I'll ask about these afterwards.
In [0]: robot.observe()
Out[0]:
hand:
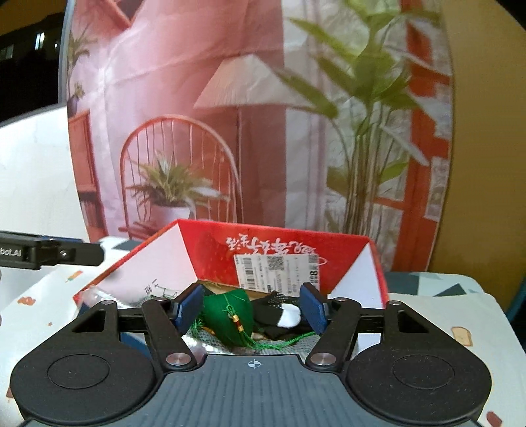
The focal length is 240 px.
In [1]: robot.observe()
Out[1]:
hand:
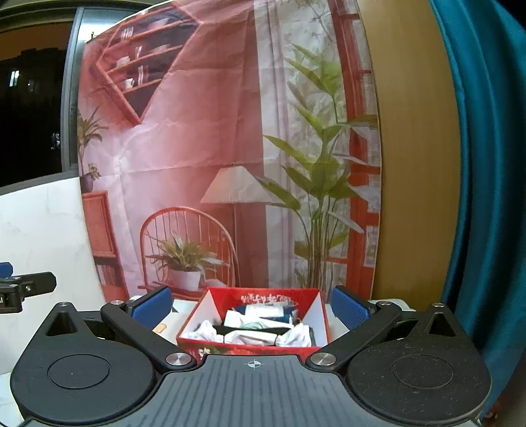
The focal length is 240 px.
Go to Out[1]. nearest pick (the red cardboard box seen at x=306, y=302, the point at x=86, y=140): The red cardboard box seen at x=306, y=302
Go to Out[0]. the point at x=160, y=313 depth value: 8 cm
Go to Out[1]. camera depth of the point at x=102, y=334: 7 cm
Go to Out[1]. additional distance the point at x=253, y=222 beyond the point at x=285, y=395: 81 cm
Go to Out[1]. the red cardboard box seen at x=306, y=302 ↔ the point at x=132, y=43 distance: 119 cm
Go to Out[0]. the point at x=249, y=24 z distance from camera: 43 cm
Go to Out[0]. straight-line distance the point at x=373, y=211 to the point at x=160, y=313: 55 cm
